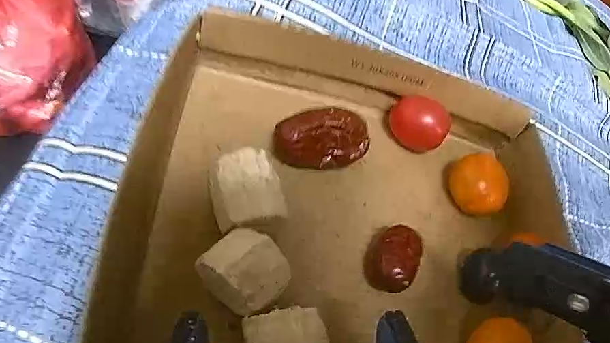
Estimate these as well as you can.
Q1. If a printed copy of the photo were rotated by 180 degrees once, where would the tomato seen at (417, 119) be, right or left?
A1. Left.

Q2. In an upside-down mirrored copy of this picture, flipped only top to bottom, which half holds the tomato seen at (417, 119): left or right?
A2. Right.

